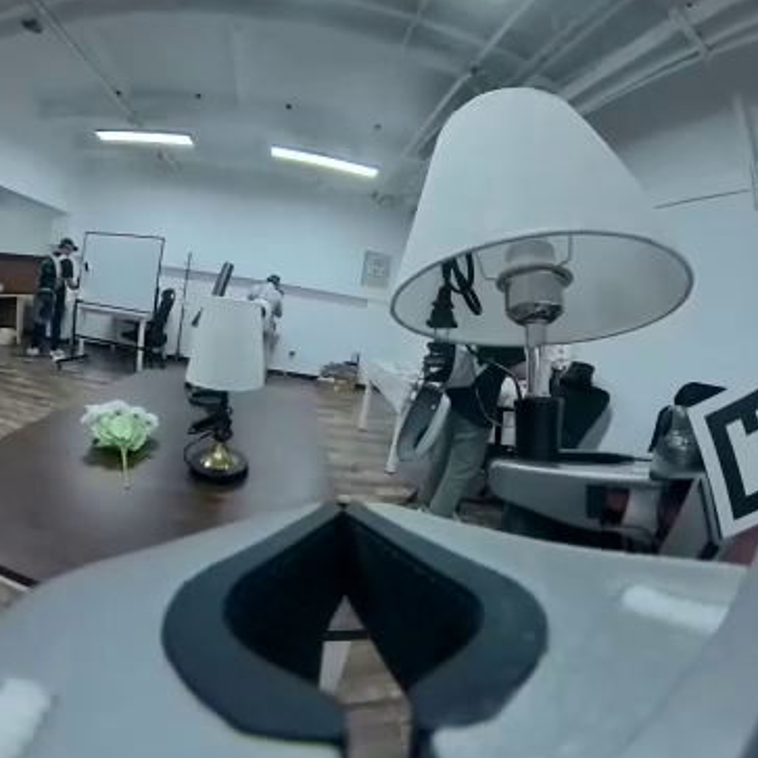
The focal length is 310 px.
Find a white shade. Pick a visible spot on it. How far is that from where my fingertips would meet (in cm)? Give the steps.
Where the fingertips would meet: pixel (359, 493), depth: about 11.0 cm
White shade: pixel (230, 335), depth: about 55.5 cm
Forward = object depth - fingertip depth = 55.5 - 11.0 = 44.5 cm
Right of the fingertips: about -20.2 cm
Down from the fingertips: about -7.8 cm
Distance = sqrt(forward^2 + right^2 + down^2) = sqrt(44.5^2 + (-20.2)^2 + (-7.8)^2) = 49.5 cm
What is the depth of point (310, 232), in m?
4.37
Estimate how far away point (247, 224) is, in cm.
422.0
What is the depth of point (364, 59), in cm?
213.6
